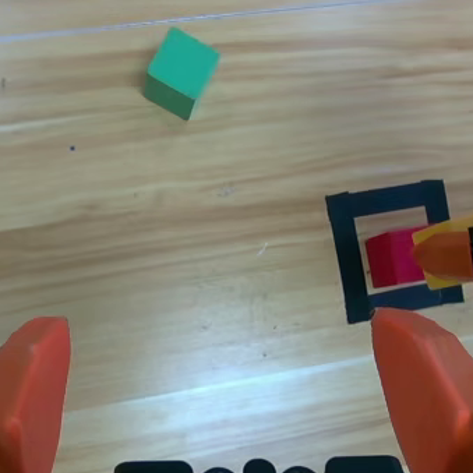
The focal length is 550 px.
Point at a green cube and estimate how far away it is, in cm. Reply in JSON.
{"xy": [184, 62], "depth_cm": 38.5}
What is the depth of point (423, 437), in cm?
11.1
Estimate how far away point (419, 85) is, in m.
0.450
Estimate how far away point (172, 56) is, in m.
0.384
